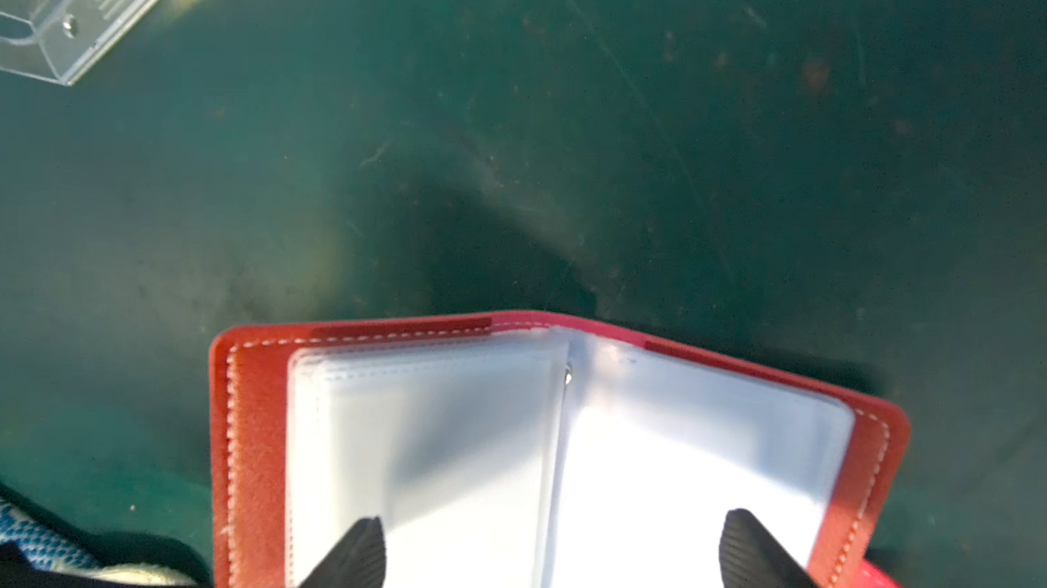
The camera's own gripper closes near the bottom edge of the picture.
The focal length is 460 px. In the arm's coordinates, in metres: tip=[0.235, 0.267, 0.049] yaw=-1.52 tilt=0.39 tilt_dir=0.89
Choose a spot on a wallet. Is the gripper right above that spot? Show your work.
Wallet: pixel (553, 450)
Going straight down, the gripper lands at: (577, 490)
Gap right in the picture ≈ -0.005 m
Gap up in the picture ≈ 0.012 m
Picture right, in the arm's axes = (cos(yaw), sin(yaw)) = (cos(-1.52), sin(-1.52)) = (0.051, -0.999)
Picture up, in the arm's axes = (-sin(yaw), cos(yaw)) = (0.999, 0.051)
Move = gap right * picture right + gap up * picture up = -0.005 * (0.051, -0.999) + 0.012 * (0.999, 0.051) = (0.012, 0.006) m
Target = tip + move = (0.235, 0.267) + (0.012, 0.006) = (0.247, 0.273) m
Length of the move = sqrt(0.012^2 + 0.006^2) = 0.013 m
Lined up (within 0.02 m)? 0.013 < 0.02, so yes
